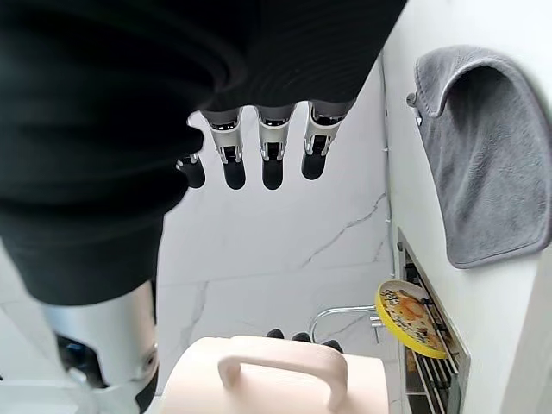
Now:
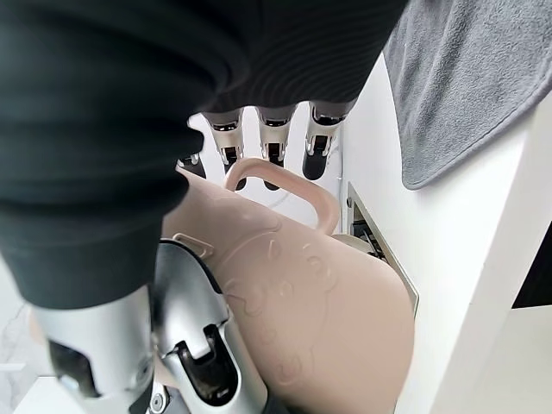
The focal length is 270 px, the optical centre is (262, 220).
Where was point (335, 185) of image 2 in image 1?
[385, 227]
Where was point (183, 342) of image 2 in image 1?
out of view
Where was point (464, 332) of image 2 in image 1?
[510, 396]
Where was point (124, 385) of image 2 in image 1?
on the gripper
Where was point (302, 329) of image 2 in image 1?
out of view
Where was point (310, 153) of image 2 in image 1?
on the gripper
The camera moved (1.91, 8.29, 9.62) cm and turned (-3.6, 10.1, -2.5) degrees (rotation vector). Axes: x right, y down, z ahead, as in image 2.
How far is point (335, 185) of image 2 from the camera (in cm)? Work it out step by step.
Match in image 1: (385, 227)
Lens distortion: small
Corrected for the turn = (385, 227) rotated by (3.6, -10.1, 2.5) degrees = (331, 214)
Disparity in y = 214 − 185 = 29 px
Pixels from centre = 214 − 220 = -6 px
Depth = (focal length × move down − pixels from centre × move ahead) ÷ disparity = (270 × 8.29 − (-6) × 9.62) ÷ 29 = (2238.3 − (-57.72)) ÷ 29 = 2296.02 ÷ 29 = 79.2 cm
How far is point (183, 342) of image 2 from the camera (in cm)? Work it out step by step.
Match in image 1: out of view, so can't triangulate
Estimated depth ≈ 8.7 cm
